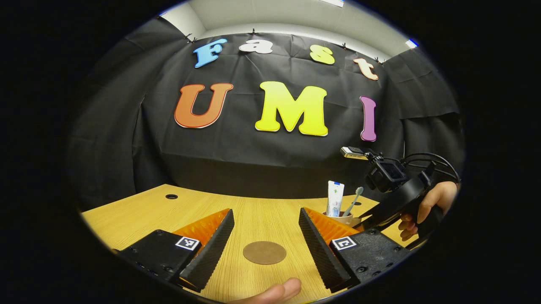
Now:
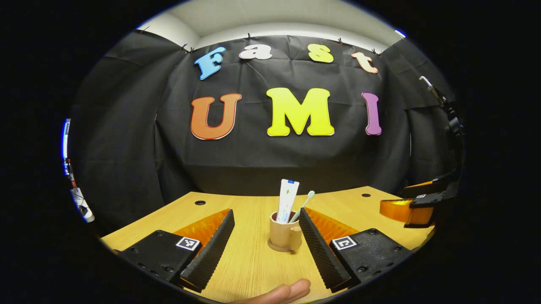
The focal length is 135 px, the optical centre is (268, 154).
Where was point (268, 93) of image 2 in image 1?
[261, 85]
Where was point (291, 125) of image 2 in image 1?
[282, 121]
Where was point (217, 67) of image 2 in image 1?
[214, 57]
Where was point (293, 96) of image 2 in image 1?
[288, 91]
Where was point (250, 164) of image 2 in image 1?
[232, 158]
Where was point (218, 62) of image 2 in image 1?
[216, 52]
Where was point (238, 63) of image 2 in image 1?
[236, 55]
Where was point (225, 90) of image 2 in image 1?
[218, 79]
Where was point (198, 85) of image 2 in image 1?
[191, 72]
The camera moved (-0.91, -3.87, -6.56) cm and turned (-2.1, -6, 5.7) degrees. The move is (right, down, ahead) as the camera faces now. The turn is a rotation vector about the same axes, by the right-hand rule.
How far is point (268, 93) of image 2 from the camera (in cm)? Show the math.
In image 1: (261, 85)
Lens distortion: too large to triangulate
Estimated depth ≈ 63.2 cm
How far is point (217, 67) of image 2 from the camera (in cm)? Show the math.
In image 1: (214, 57)
Lens distortion: too large to triangulate
Estimated depth ≈ 62.8 cm
